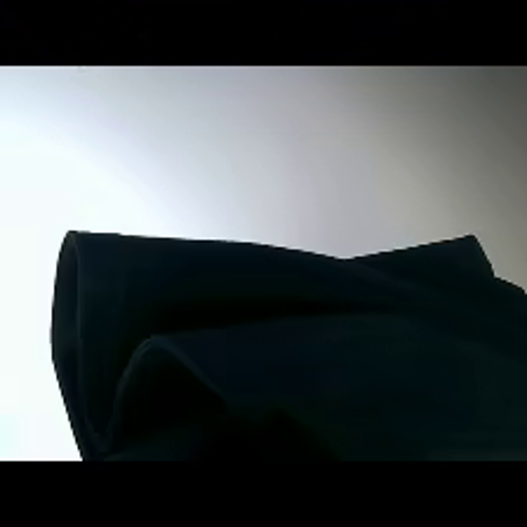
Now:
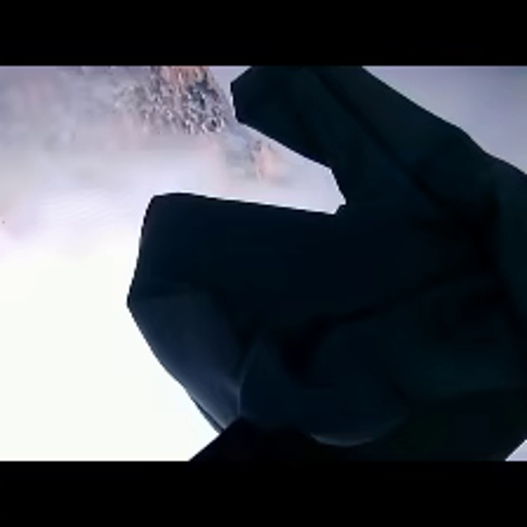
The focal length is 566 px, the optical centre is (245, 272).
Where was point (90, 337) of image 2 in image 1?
out of view
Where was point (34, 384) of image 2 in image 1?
out of view
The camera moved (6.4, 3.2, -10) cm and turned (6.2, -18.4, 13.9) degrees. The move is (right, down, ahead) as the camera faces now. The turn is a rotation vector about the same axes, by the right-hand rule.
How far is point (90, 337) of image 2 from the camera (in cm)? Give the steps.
Match in image 1: out of view, so can't triangulate
Depth ≈ 33.8 cm
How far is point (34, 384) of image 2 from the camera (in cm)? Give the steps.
Match in image 1: out of view, so can't triangulate
Depth ≈ 33.1 cm
